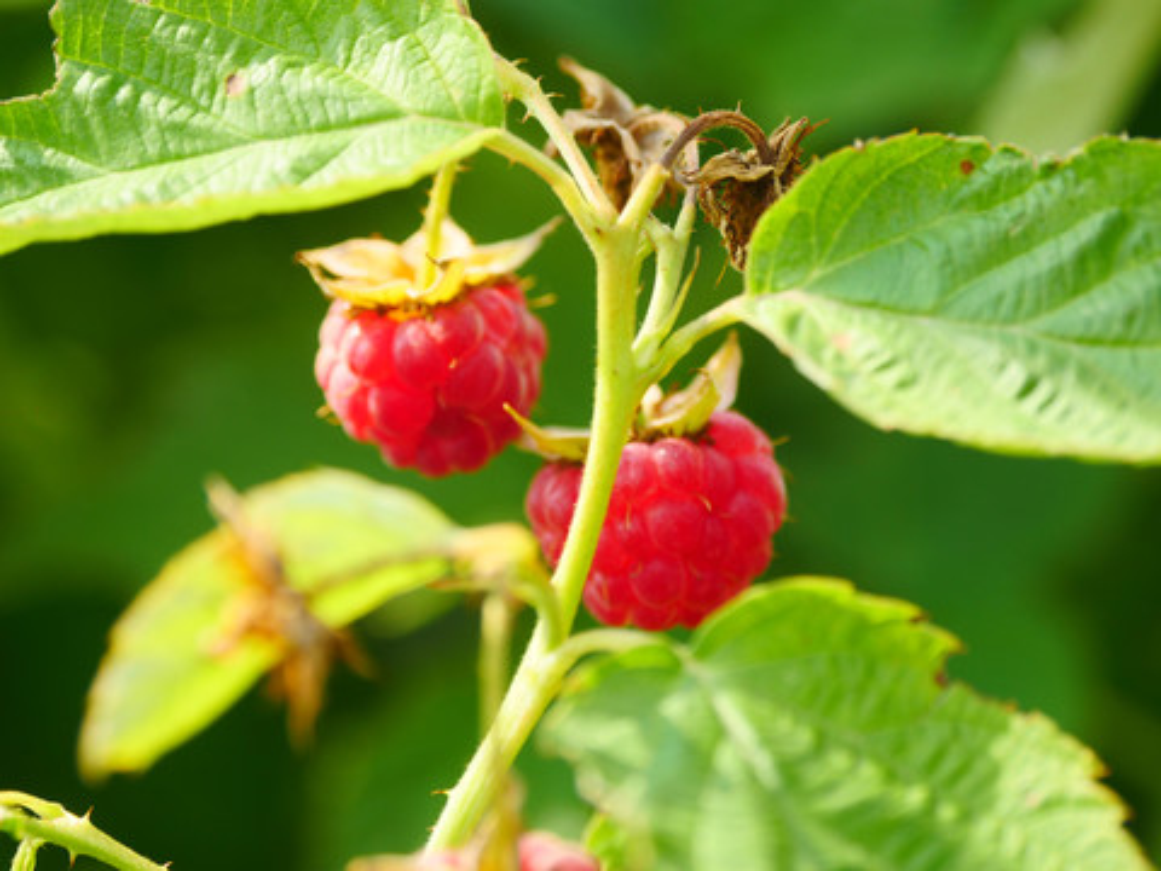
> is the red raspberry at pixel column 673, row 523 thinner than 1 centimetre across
No.
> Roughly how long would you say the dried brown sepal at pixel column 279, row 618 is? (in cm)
1.7 centimetres.
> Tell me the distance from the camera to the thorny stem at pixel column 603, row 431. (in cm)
19.0 centimetres.
